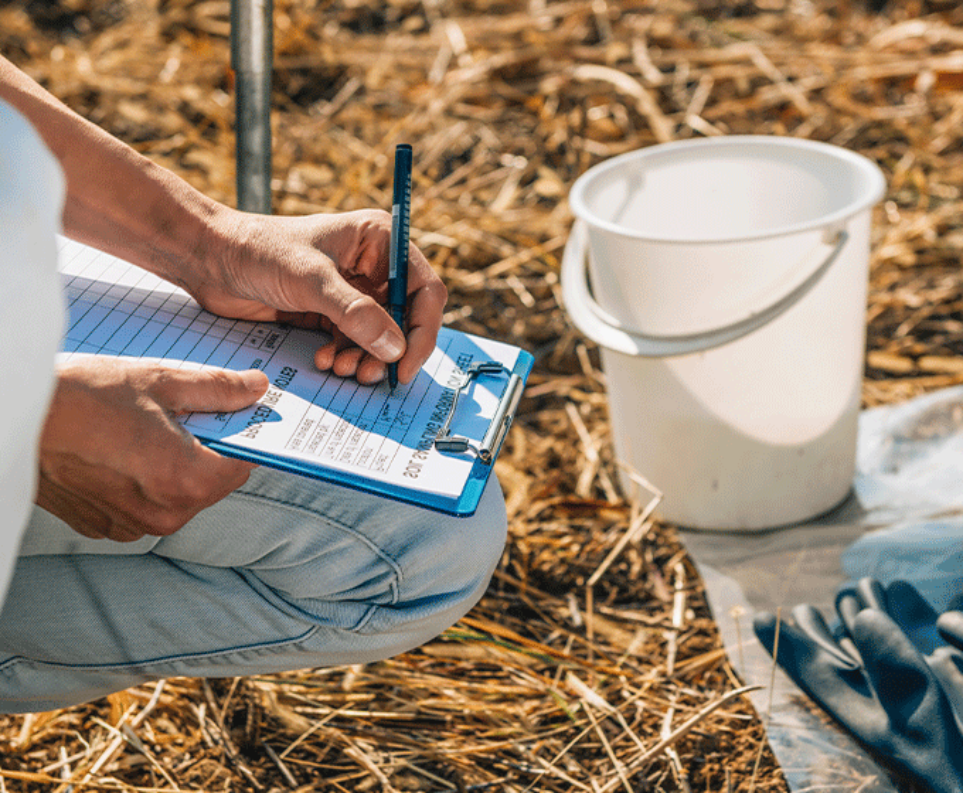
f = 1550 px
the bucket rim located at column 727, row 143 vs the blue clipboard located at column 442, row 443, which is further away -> bucket rim
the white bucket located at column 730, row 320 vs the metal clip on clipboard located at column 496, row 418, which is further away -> white bucket
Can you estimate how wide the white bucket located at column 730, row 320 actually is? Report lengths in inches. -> 12
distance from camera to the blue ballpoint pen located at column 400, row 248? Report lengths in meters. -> 0.90
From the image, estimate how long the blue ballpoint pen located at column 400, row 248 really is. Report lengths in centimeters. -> 14
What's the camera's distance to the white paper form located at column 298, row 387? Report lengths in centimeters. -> 90
